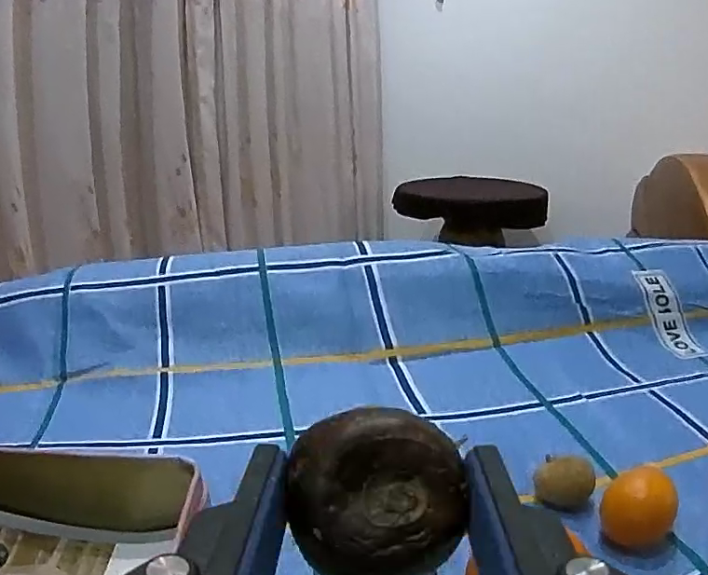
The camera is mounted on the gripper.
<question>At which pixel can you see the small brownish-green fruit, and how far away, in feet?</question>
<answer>[564, 481], 0.8ft</answer>
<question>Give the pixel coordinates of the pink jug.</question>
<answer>I don't see any pink jug in this image.</answer>
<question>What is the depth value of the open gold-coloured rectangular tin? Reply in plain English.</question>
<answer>It's 0.7ft away.</answer>
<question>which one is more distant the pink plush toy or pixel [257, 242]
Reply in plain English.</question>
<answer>No pink plush toy in view, so I can't say.</answer>
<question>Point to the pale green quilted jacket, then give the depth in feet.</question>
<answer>I'd need a view that shows the pale green quilted jacket, and this one doesn't.</answer>
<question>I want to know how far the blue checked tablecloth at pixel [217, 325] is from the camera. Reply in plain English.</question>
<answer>1.3ft or so.</answer>
